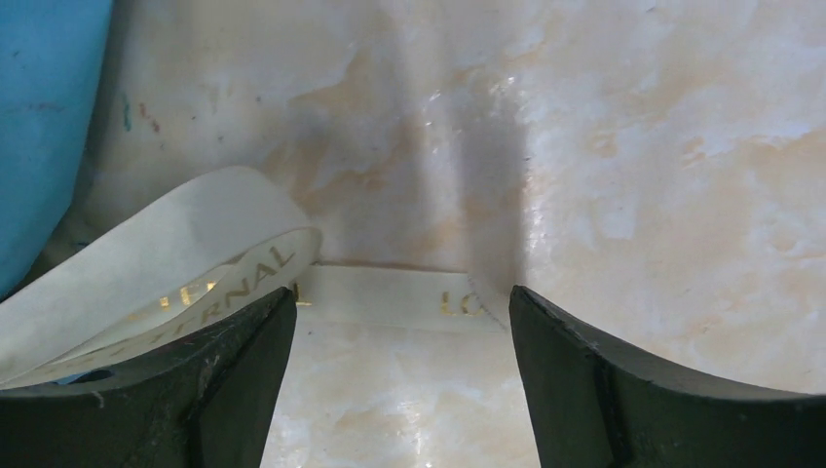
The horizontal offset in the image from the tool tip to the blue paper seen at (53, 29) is 3.3 inches to the left.
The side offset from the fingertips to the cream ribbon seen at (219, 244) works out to 1.8 inches to the left.
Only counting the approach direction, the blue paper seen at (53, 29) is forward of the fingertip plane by 1.0 inches.
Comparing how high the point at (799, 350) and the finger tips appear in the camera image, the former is lower.
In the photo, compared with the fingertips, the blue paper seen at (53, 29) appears higher.
